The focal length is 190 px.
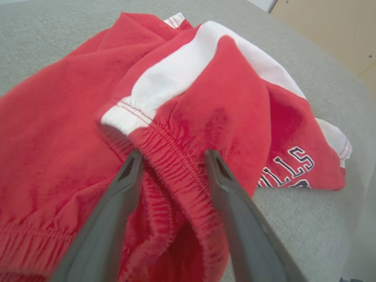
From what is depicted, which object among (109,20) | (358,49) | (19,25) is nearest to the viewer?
(19,25)

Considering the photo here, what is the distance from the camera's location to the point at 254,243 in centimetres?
6.2

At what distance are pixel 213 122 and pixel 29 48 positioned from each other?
0.629 feet

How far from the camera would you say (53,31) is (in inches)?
7.69

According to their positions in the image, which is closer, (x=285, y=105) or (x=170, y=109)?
(x=170, y=109)

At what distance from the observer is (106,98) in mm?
129

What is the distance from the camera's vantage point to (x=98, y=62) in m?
0.133

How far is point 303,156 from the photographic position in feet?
0.558

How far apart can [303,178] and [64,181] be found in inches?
7.31

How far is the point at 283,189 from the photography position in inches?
7.26

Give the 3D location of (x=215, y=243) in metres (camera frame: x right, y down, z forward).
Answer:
(0.013, 0.049, 0.090)

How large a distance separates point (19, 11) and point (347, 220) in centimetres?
43.4

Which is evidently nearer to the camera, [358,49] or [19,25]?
[19,25]

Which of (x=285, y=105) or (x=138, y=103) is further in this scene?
(x=285, y=105)

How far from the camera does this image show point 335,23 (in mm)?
1006

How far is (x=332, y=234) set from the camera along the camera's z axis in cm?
18.5

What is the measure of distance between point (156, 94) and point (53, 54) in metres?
0.137

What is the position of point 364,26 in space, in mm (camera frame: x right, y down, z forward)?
(816, -531, 928)

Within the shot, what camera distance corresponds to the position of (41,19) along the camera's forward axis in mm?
203

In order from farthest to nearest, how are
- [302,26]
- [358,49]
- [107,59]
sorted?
1. [302,26]
2. [358,49]
3. [107,59]

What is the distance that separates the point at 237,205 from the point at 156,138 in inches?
2.10

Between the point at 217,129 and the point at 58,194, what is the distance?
95mm

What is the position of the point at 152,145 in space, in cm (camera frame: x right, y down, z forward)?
(-1.9, 0.3, 10.2)
